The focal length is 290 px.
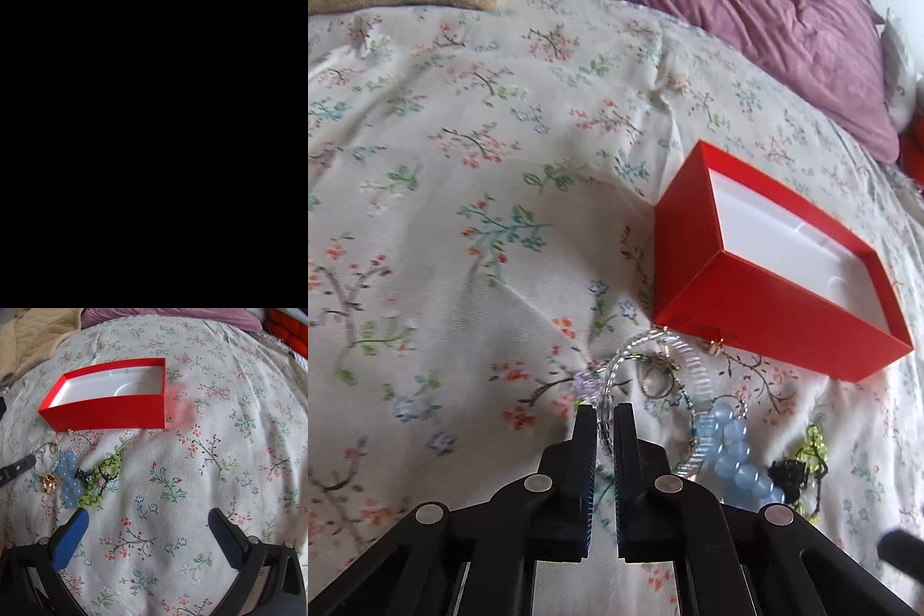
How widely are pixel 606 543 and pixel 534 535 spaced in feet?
0.22

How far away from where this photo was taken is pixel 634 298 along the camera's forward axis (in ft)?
0.57

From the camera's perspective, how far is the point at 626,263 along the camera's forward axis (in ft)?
0.59

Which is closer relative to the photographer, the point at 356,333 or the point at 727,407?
the point at 356,333

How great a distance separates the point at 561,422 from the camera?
0.13 metres

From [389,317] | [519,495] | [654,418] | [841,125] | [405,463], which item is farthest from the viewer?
[841,125]

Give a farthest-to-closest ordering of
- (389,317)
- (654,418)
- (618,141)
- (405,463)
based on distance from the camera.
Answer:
1. (618,141)
2. (654,418)
3. (389,317)
4. (405,463)

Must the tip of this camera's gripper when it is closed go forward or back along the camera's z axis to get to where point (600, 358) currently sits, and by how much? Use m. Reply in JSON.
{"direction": "forward", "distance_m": 0.021}

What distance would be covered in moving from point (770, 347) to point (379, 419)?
195 mm

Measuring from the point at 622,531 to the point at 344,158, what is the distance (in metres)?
0.24

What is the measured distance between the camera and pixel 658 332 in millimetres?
170

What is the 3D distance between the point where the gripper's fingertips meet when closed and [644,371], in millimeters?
35

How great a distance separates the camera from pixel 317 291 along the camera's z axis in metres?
0.11

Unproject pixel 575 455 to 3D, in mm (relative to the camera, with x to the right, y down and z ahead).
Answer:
(-11, 40, 88)

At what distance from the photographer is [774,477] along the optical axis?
15.1 cm

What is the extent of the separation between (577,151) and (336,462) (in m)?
0.21

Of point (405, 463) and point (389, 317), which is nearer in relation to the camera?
point (405, 463)

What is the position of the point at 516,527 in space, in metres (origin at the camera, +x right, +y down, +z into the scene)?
(-0.020, 0.045, 0.059)

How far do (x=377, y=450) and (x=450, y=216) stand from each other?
0.11 meters

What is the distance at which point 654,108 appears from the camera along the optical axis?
0.920 ft

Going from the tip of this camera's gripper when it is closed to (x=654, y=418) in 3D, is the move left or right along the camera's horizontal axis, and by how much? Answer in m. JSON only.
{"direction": "right", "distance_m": 0.020}

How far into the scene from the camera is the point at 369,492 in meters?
0.09

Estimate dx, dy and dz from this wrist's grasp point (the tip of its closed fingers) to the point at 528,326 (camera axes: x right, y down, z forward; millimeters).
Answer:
(-34, -31, 13)

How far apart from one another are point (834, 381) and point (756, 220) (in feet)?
0.42

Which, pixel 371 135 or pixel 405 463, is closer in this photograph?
pixel 405 463

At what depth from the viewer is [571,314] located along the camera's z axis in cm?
15.4

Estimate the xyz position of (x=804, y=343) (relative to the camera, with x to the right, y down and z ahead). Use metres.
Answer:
(0.108, 0.020, 0.179)
